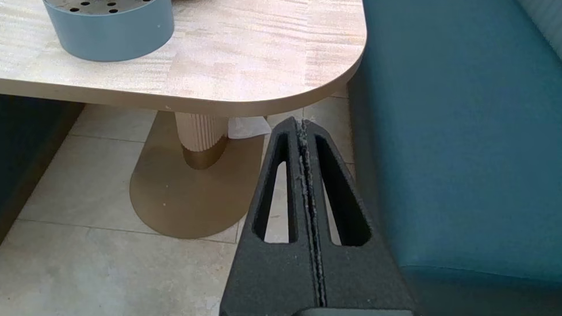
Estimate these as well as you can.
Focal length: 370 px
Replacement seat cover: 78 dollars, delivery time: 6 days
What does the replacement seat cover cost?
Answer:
The replacement seat cover costs 78 dollars.
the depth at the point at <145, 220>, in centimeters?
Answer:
around 97.8cm
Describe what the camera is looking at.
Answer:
The camera looks down at a light, wood-patterned table with rounded corners, standing on a pedestal with a flat brown base. A blue-green padded bench runs along the right, and pale tiles cover the floor. Black gripper fingers reach up from the bottom, and part of a round grey-blue container sits on the table at the top left.
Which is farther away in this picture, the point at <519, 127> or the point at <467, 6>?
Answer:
the point at <467, 6>
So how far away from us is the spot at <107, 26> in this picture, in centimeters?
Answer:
around 32.2cm
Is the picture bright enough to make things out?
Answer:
Yes, the scene is lit well enough to make out the main objects clearly.
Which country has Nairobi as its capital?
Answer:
Kenya
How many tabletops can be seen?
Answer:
Just one
